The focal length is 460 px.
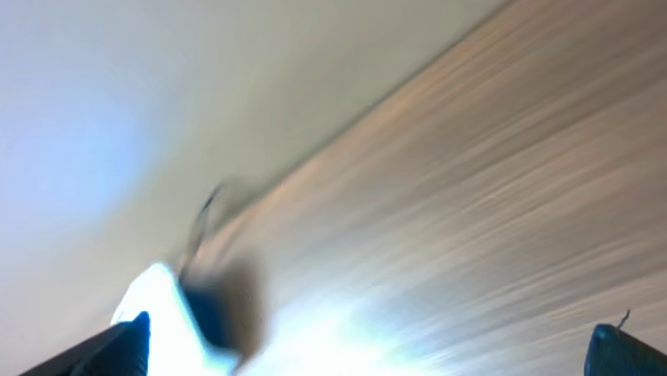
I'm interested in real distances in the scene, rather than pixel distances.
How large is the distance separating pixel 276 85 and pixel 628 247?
31.0cm

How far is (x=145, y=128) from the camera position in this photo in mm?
427

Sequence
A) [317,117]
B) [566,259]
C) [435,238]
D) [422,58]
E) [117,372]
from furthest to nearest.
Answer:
1. [317,117]
2. [422,58]
3. [435,238]
4. [566,259]
5. [117,372]

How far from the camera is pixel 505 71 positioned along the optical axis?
0.376 m

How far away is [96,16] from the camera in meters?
0.323

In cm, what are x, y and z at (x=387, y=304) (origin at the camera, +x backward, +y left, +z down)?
(-40.2, -4.9, 10.3)

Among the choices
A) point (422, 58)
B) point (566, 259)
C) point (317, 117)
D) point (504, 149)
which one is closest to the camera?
point (566, 259)

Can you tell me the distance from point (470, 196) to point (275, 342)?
256 millimetres

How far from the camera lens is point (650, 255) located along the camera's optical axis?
0.279 meters

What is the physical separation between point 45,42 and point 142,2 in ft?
0.246

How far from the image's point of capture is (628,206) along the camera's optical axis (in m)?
0.294

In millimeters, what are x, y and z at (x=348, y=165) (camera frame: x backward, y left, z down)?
(-471, -16, -23)

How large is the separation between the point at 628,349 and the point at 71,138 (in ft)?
1.459

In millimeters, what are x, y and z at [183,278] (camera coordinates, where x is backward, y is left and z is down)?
(-615, 194, 118)

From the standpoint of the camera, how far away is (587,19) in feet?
1.114

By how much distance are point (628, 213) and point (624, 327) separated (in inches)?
2.94

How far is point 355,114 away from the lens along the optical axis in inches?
18.92

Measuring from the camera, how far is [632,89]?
1.008 feet

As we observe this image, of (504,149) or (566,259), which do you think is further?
(504,149)

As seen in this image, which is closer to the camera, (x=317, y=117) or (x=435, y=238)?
(x=435, y=238)

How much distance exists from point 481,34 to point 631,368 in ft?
1.230

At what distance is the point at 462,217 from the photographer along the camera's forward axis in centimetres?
37.3
